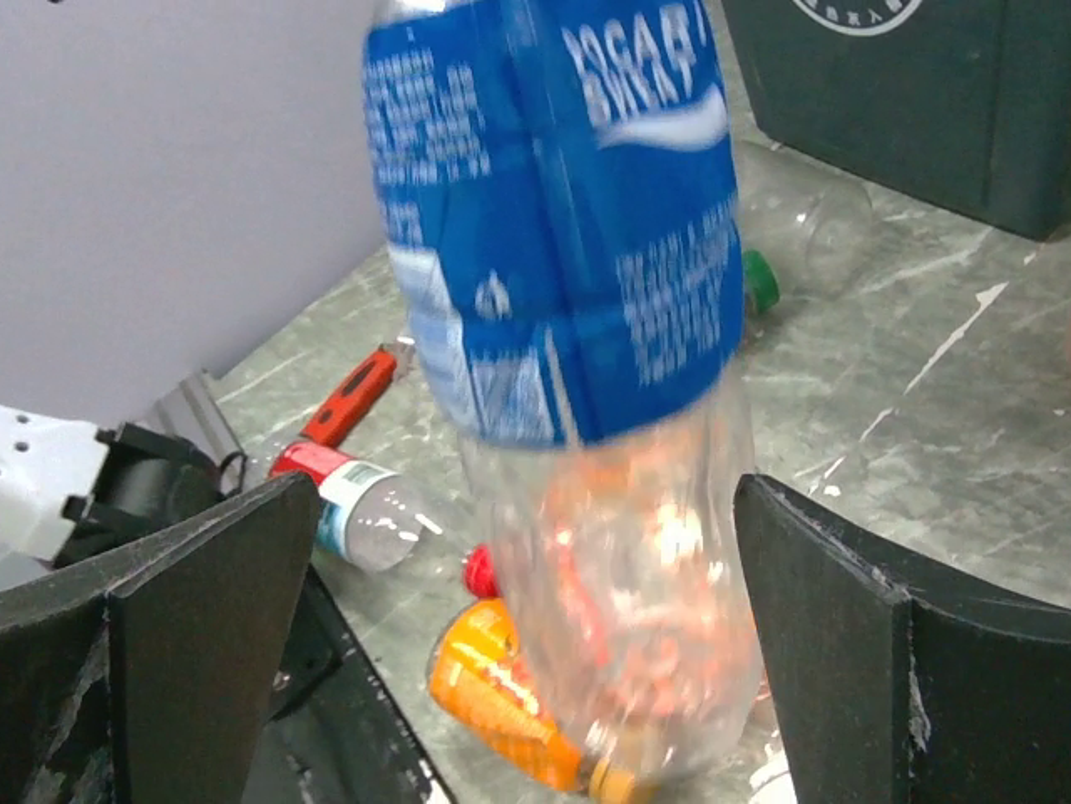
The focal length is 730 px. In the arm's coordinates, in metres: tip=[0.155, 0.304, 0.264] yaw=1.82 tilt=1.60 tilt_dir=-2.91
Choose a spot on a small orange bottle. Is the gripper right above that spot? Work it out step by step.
Small orange bottle: pixel (479, 685)
Where the gripper would land: (756, 793)
Error right in the picture ≈ -0.108 m
Error up in the picture ≈ 0.041 m
Picture right, in the arm's axes = (cos(yaw), sin(yaw)) = (cos(1.82), sin(1.82)) = (-0.247, 0.969)
Picture up, in the arm's axes = (-sin(yaw), cos(yaw)) = (-0.969, -0.247)
Move = error right × picture right + error up × picture up = -0.108 × (-0.247, 0.969) + 0.041 × (-0.969, -0.247) = (-0.013, -0.115) m
New position = tip + move = (0.155, 0.304) + (-0.013, -0.115) = (0.142, 0.189) m
Length of the move = √((-0.013)² + (-0.115)²) = 0.116 m
Lined up (within 0.02 m)? 0.116 ≥ 0.02, so no
